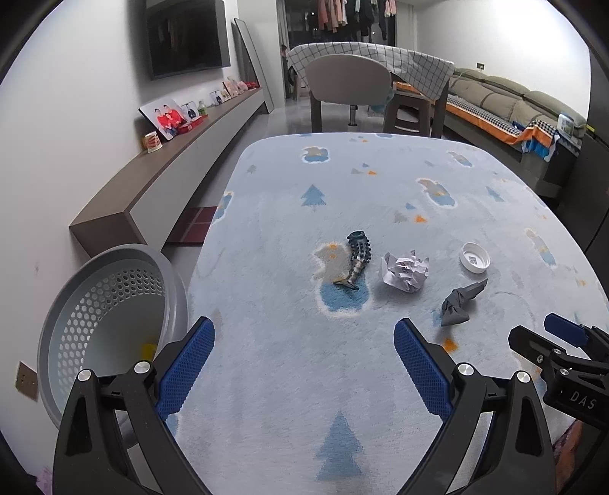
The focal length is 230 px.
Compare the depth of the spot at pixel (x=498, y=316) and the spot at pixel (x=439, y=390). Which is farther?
the spot at pixel (x=498, y=316)
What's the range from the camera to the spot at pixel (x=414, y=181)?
13.9 inches
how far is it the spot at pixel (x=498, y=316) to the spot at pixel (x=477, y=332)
1.5 inches
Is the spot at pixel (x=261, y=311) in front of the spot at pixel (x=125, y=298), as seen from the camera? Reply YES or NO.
YES
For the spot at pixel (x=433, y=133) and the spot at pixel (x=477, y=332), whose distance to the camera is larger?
the spot at pixel (x=433, y=133)
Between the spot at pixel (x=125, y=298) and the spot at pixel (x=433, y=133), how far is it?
61.3 inches
